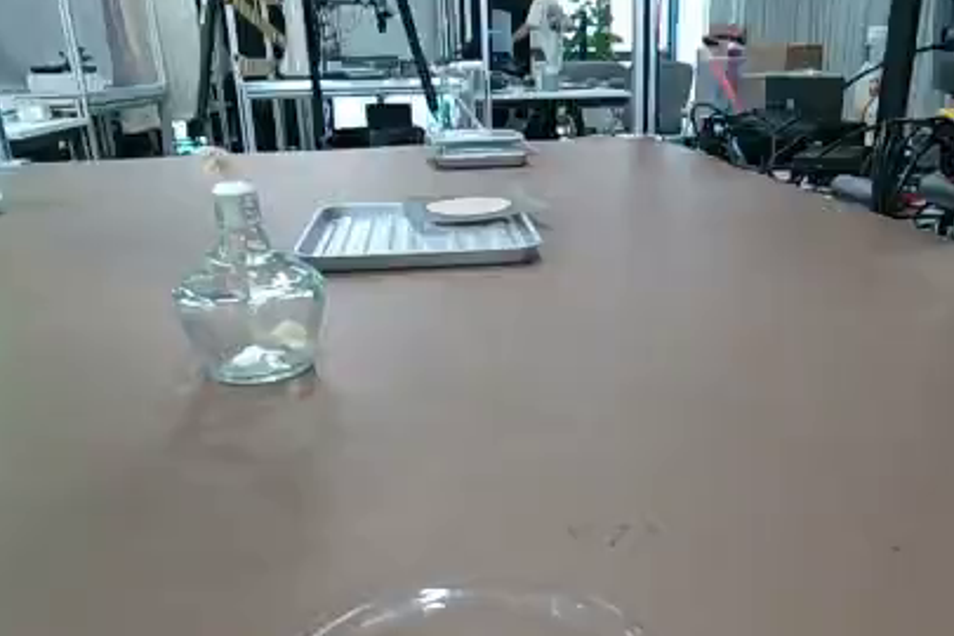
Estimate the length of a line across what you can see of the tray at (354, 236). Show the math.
True span ≈ 20.5 cm
Edges: (299, 240), (535, 229)
Span in pixels = sqrt((535 - 299)^2 + (240 - 229)^2) = 236 px
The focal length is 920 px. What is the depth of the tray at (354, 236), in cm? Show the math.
Distance = focal length * true span / span in pixels = 920 * 20.5 / 236 = 79.9 cm
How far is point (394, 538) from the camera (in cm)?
31.9
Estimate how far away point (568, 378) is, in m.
0.47
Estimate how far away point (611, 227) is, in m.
0.86
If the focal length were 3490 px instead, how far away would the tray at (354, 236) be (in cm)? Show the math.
Distance = focal length * true span / span in pixels = 3490 * 20.5 / 236 = 303.2 cm
